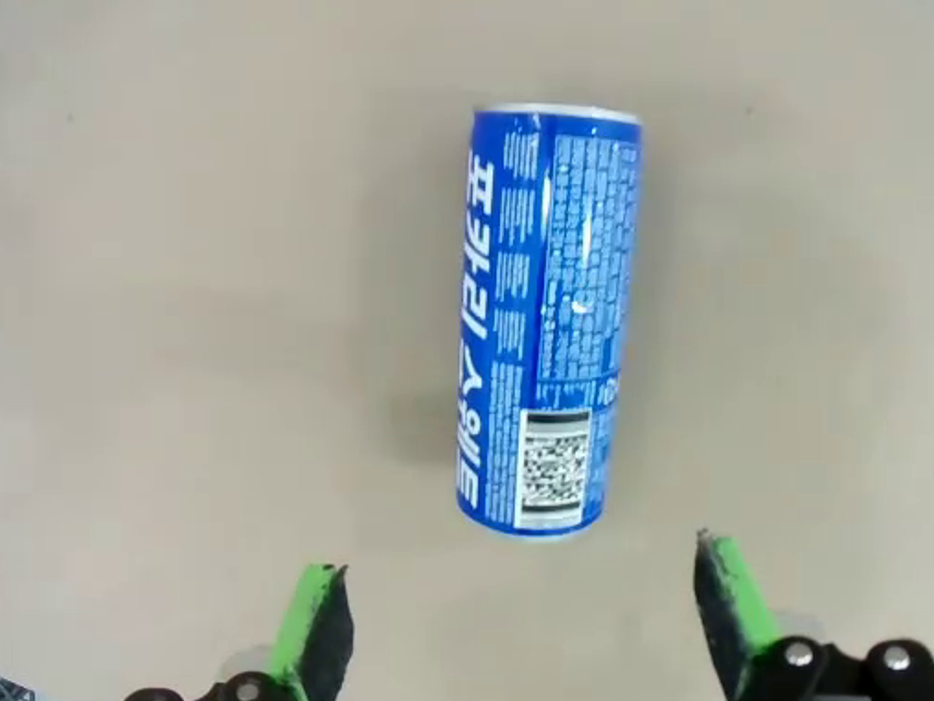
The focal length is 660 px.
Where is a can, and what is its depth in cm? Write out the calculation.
Location: (543, 319)
Endpoints: (460, 317), (627, 327)
Span in the image = sqrt((627 - 460)^2 + (327 - 317)^2) = 167 px
Actual span: about 5.1 cm
Depth = focal length * actual span / span in the image = 660 * 5.1 / 167 = 20.2 cm
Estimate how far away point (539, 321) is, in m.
0.186
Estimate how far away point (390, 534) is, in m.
0.269
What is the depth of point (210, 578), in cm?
27.7
